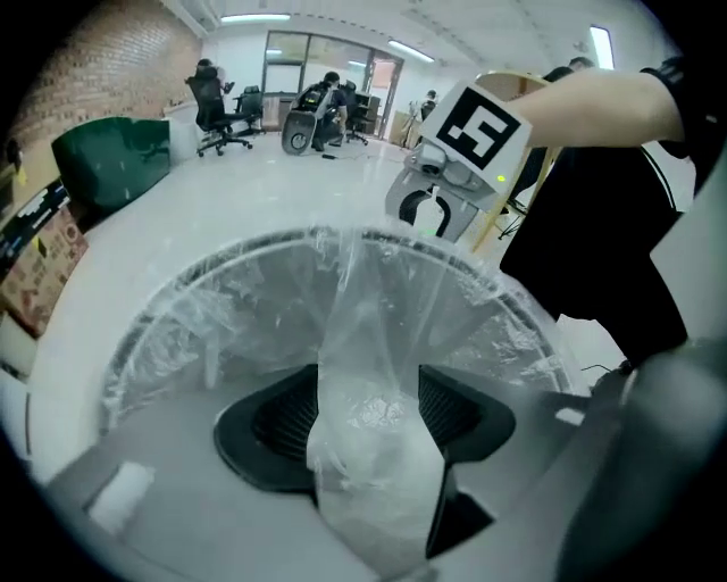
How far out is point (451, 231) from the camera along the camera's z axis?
0.187m

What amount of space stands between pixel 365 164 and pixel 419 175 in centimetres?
156.7

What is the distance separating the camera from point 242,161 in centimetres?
112.7

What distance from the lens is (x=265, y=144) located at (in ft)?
5.502

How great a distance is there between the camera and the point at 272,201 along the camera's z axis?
0.702 m

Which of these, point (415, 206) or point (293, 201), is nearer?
point (415, 206)

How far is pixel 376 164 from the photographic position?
1.465 metres

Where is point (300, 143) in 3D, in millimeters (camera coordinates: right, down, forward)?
(-638, -1366, 1313)

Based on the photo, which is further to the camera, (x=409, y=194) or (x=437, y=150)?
(x=409, y=194)

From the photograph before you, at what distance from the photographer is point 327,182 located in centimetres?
93.9

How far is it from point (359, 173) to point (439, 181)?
1.254m

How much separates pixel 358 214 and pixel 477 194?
0.645 m

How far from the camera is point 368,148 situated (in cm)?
208.7

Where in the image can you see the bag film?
[369, 439]

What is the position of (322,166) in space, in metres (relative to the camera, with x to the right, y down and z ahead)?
(-0.346, -0.923, 1.154)

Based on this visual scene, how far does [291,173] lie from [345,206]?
597 mm

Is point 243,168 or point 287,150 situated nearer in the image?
point 243,168

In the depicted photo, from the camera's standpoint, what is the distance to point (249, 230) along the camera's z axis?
21.68 inches
